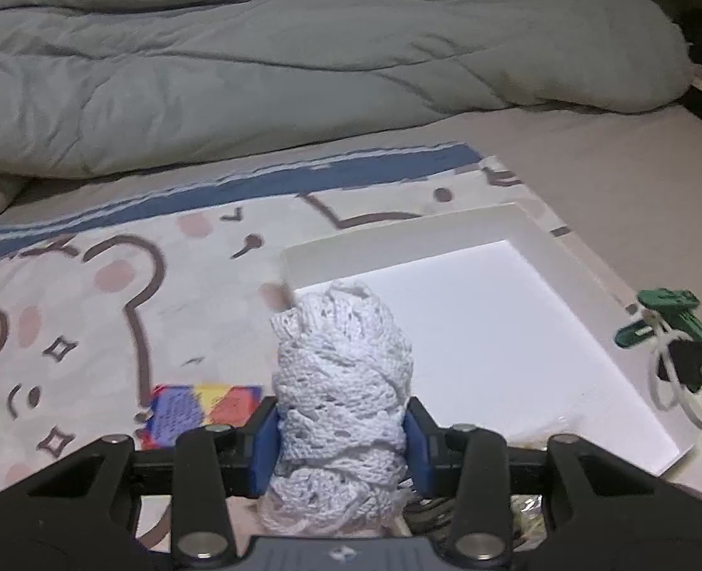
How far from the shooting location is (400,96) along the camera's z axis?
0.72 m

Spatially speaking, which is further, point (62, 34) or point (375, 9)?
point (375, 9)

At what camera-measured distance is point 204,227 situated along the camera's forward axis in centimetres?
48.7

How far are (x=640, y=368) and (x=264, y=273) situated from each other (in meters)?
0.38

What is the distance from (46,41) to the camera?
560 mm

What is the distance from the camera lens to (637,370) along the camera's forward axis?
1.229ft

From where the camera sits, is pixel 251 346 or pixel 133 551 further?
pixel 251 346

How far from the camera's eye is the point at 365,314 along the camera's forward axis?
14.0cm

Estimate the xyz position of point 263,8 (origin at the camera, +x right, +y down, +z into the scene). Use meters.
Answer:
(-0.152, -0.492, 0.720)

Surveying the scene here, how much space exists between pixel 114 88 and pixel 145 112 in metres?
0.07

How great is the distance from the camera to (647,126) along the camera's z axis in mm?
869

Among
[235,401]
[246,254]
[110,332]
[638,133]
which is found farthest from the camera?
[638,133]

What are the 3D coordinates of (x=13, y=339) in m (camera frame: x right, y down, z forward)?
(-0.337, 0.052, 0.380)

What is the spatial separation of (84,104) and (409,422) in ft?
2.15

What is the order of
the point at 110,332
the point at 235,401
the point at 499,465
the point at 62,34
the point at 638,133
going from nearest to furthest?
1. the point at 499,465
2. the point at 235,401
3. the point at 110,332
4. the point at 62,34
5. the point at 638,133

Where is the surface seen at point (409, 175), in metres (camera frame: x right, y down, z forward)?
(0.078, -0.146, 0.613)

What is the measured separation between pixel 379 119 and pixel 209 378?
509 mm

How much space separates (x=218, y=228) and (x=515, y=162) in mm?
466

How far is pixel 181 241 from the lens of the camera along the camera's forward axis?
18.52 inches

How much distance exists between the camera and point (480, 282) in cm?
47.4

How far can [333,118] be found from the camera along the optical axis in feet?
2.24

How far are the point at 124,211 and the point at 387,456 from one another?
515mm

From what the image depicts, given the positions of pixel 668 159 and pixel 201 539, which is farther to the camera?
pixel 668 159
